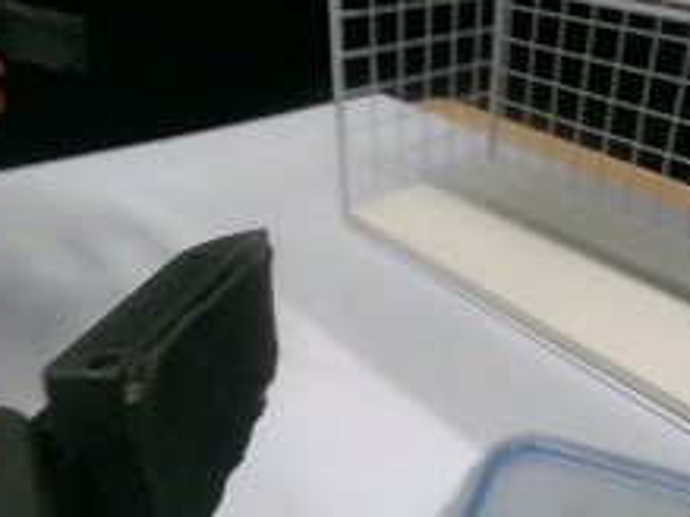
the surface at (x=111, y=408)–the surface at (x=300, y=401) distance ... 281 mm
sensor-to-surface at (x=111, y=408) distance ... 69 mm
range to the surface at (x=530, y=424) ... 320 mm
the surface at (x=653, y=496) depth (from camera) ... 194 mm
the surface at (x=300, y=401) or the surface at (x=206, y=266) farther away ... the surface at (x=300, y=401)
